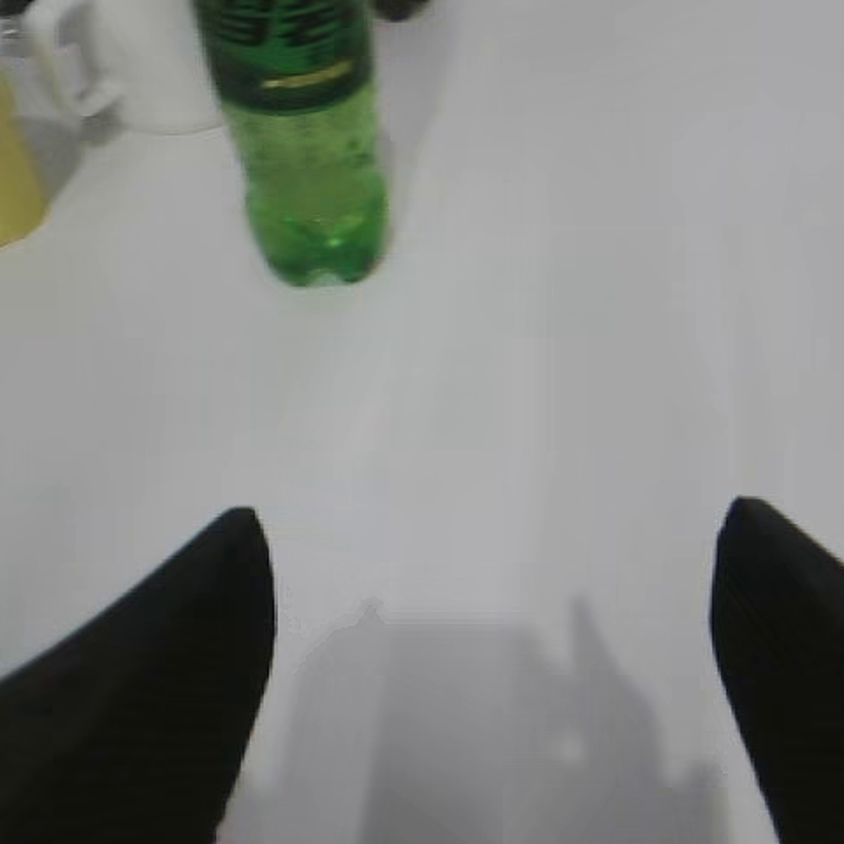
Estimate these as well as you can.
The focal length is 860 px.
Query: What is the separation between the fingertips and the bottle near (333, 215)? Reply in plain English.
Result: Measured at the fingertips, my distance to the bottle near (333, 215) is 247 mm.
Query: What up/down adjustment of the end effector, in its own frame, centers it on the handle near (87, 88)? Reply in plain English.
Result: In gripper coordinates, the vertical correction needed to align with the handle near (87, 88) is 35 mm up.
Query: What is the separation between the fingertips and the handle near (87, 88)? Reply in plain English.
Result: Measured at the fingertips, my distance to the handle near (87, 88) is 359 mm.
